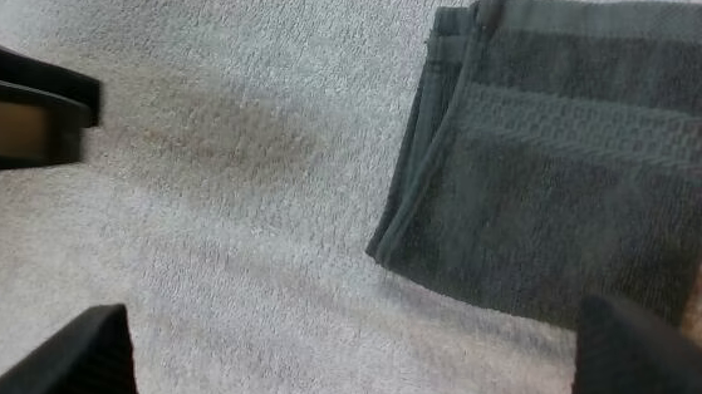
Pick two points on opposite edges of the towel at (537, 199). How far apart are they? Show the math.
Actual size ≈ 16.5 cm
Edge pixels: (531, 316), (548, 0)
Apparent size = √((548 − 531)² + (316 − 0)²) = 316 px
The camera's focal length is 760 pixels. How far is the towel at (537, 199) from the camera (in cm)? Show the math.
Depth = focal length × actual size ÷ apparent size = 760 × 16.5 ÷ 316 = 39.7 cm
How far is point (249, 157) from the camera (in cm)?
47.3
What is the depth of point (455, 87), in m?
0.417
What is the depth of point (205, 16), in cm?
51.9
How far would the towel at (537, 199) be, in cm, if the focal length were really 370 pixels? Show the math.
Depth = focal length × actual size ÷ apparent size = 370 × 16.5 ÷ 316 = 19.3 cm
